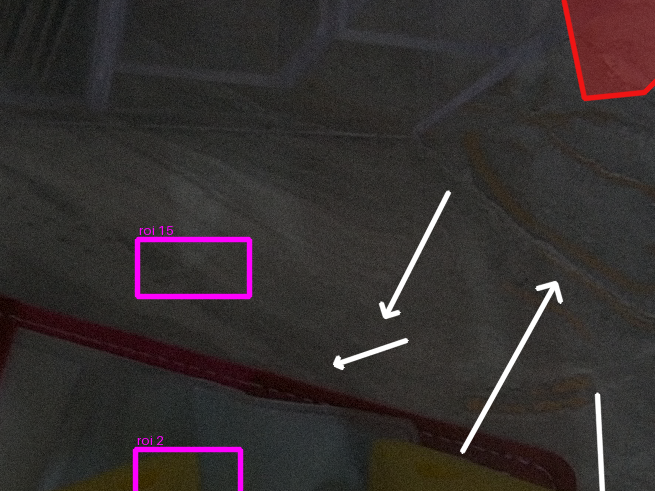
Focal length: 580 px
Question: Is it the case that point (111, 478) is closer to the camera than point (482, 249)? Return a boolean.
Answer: true

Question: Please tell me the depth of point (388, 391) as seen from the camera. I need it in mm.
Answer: 104

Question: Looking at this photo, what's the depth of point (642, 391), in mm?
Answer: 107

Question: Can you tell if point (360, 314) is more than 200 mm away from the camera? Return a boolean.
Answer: false

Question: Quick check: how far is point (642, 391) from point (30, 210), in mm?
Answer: 117

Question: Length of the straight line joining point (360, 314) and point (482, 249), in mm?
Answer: 26

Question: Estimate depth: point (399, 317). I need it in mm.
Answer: 106

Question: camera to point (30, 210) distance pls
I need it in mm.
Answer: 104

